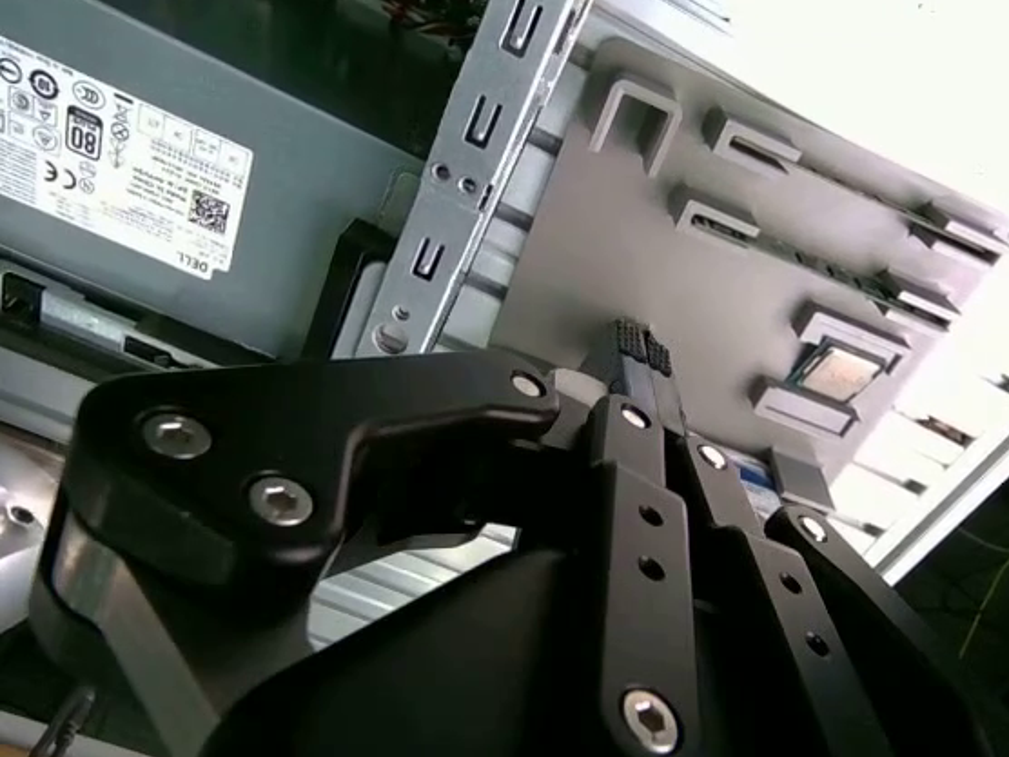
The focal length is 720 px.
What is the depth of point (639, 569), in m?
0.085
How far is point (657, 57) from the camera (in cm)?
30.8
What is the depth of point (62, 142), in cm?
18.8
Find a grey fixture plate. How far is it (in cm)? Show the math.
Location: (607, 256)
Edges: (549, 188), (927, 351)
Size in the image = √((927 - 549)² + (351 - 188)²) = 412 px
Physical size ≈ 21.3 cm
Depth = focal length · physical size / size in the image = 720 · 21.3 / 412 = 37.2 cm
